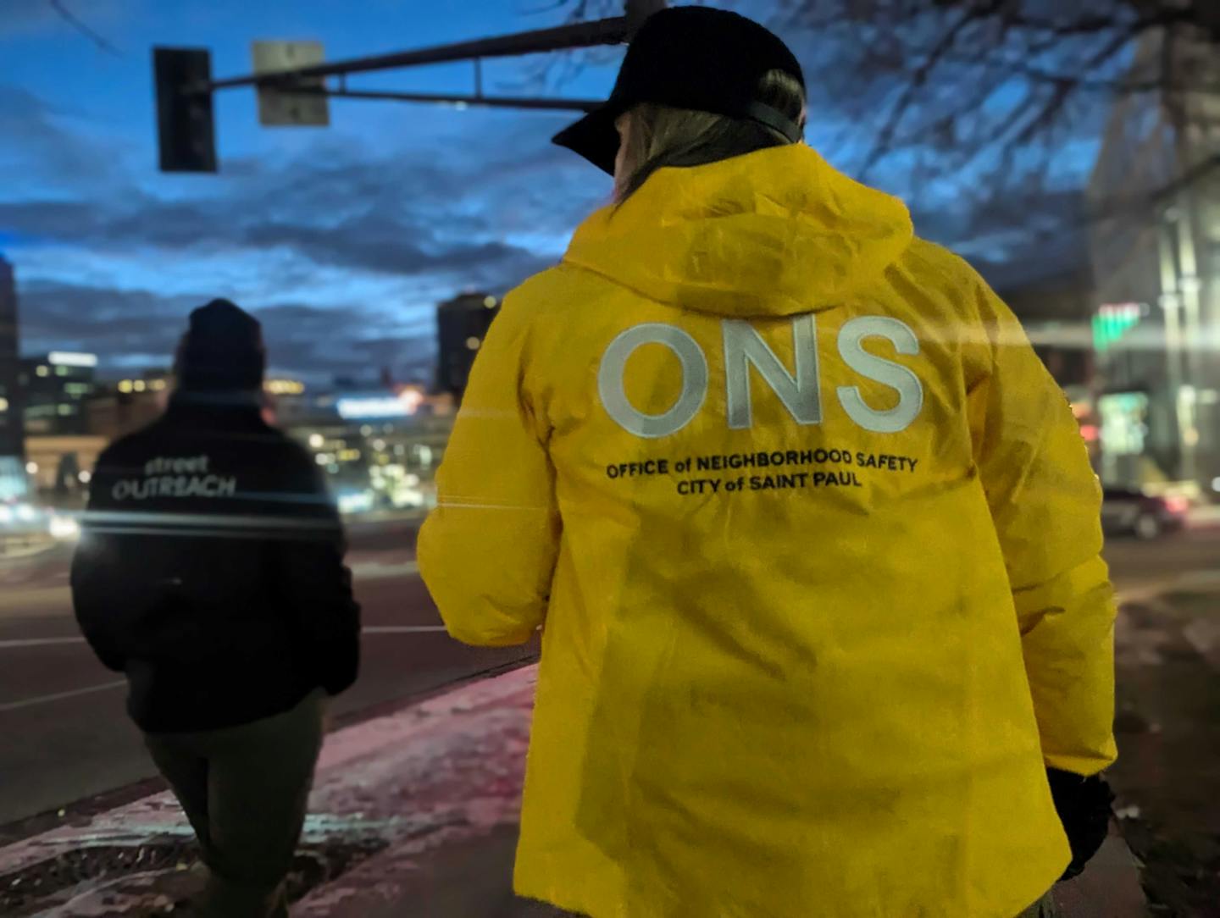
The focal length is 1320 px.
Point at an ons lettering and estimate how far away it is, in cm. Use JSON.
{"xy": [771, 373], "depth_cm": 123.8}
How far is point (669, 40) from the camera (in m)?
1.353
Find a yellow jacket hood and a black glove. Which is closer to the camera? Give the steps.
Yellow jacket hood: pixel (748, 236), depth ≈ 124.0 cm
Black glove: pixel (1081, 815), depth ≈ 144.3 cm
Depths: 124.0 < 144.3
Answer: yellow jacket hood
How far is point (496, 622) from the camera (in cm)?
133.6
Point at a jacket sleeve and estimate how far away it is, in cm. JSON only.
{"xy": [1047, 544], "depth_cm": 131.3}
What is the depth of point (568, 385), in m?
1.261
